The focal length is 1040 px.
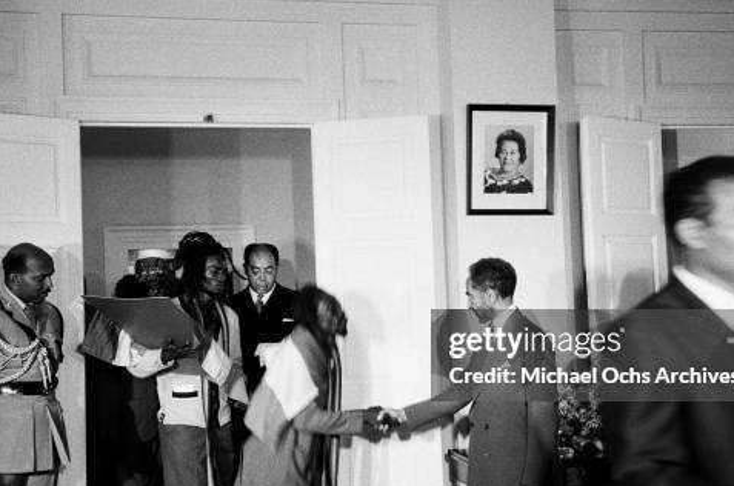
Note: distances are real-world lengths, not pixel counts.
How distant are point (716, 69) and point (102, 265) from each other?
4.97 m

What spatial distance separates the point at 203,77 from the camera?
18.2ft

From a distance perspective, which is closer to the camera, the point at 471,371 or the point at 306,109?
the point at 471,371

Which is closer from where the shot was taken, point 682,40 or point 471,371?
point 471,371

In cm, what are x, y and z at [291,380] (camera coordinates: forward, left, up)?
(398, 29, -53)

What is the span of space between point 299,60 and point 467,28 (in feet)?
3.04

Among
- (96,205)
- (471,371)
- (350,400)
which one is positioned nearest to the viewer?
(471,371)

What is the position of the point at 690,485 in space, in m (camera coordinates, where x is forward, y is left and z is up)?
(1.65, -0.51, -0.38)

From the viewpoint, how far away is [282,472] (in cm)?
398

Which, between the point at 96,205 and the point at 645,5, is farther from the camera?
the point at 96,205

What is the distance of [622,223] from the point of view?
229 inches

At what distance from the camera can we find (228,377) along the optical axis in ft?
16.1

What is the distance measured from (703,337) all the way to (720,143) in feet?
24.8

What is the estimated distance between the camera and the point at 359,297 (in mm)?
5490

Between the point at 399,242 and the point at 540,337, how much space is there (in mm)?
1562

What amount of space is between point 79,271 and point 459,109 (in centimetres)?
216

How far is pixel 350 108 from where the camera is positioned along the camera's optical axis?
573 cm

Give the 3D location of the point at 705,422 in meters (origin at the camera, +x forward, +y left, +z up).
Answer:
(1.70, -0.55, -0.29)

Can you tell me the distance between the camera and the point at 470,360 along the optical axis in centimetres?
465

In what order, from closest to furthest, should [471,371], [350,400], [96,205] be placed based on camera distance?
[471,371], [350,400], [96,205]

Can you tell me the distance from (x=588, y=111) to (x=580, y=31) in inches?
18.3

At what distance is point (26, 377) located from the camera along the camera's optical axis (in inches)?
174

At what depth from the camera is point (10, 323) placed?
173 inches
